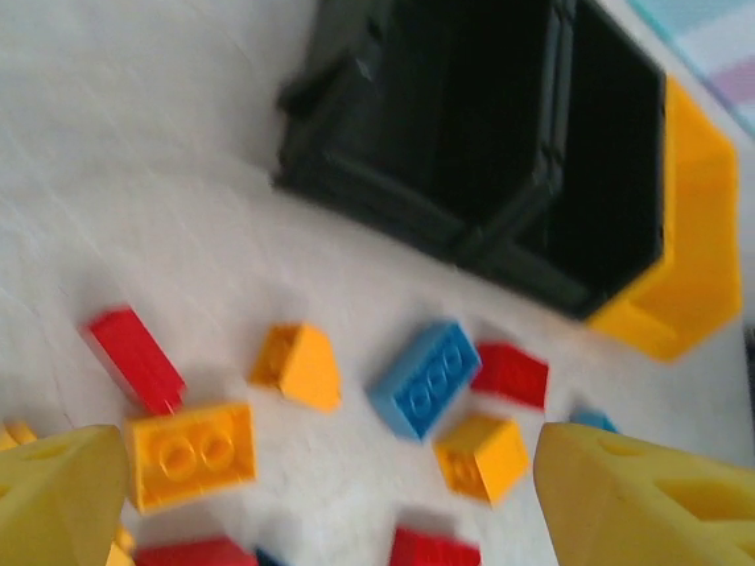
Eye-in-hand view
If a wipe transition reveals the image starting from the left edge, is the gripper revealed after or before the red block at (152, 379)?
after

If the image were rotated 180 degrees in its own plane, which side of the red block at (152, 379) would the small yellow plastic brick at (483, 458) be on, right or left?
left

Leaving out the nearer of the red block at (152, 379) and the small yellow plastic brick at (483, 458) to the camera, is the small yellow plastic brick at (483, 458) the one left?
yes

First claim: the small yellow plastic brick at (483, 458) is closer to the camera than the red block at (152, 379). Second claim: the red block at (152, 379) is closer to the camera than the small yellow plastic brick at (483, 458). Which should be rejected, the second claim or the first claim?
the first claim

